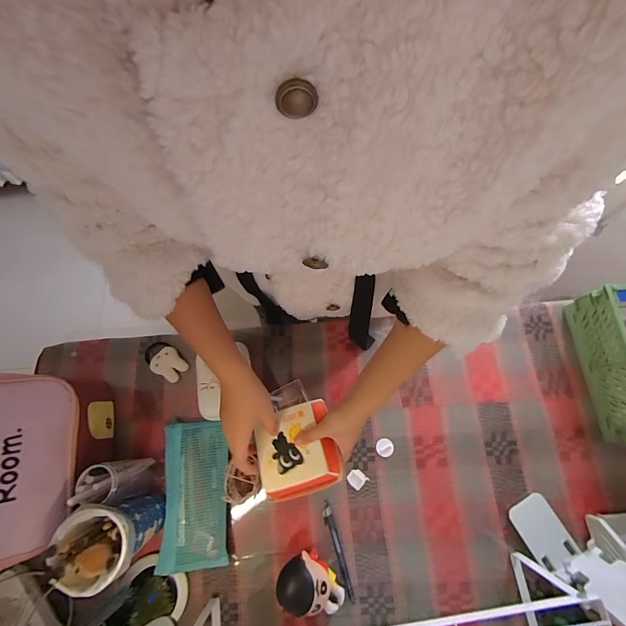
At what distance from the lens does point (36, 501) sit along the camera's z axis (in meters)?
0.398

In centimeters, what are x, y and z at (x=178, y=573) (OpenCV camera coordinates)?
(-19.7, 38.3, 47.3)

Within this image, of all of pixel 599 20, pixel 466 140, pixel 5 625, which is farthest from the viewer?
pixel 5 625

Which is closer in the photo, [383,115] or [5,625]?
[383,115]

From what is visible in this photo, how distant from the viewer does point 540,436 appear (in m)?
0.552

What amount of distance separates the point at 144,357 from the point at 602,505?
2.680ft

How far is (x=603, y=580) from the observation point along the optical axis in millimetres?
405

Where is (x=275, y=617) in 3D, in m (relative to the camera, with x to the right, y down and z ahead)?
(-0.056, 0.452, 0.478)

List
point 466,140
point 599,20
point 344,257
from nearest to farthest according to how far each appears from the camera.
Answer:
point 599,20, point 466,140, point 344,257

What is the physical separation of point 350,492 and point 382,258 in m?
0.446

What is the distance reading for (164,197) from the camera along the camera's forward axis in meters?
0.208

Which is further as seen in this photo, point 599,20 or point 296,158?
point 296,158

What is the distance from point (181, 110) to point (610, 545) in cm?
72.8

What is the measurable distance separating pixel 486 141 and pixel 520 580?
0.628 metres

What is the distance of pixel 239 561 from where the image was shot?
1.638ft

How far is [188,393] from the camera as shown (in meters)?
0.573

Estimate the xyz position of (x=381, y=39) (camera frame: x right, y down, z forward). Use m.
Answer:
(0.029, -0.115, 0.136)

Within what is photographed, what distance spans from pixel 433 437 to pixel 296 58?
56.6cm

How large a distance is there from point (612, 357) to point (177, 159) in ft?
2.257

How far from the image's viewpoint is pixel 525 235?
0.835 ft

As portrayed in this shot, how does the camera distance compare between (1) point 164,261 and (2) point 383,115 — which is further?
(1) point 164,261

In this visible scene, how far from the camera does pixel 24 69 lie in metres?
0.142

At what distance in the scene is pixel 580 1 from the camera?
119 mm
